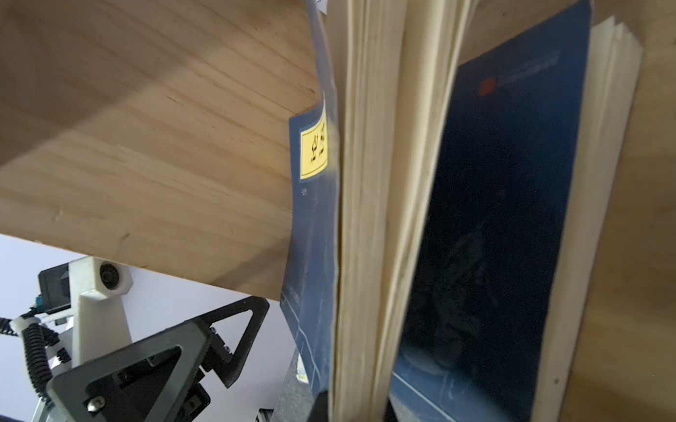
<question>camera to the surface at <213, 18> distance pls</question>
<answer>Approximately 22 centimetres.</answer>
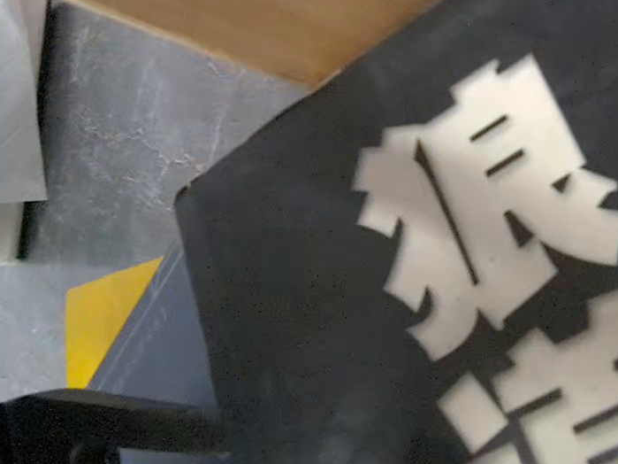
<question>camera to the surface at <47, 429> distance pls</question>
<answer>Approximately 17 centimetres.</answer>
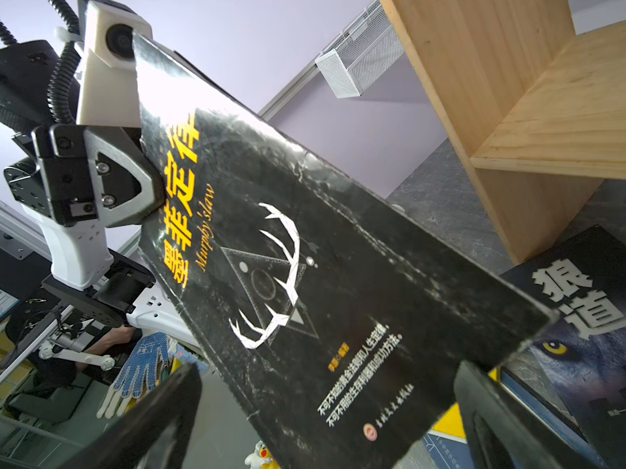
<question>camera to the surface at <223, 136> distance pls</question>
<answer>Approximately 12 centimetres.</answer>
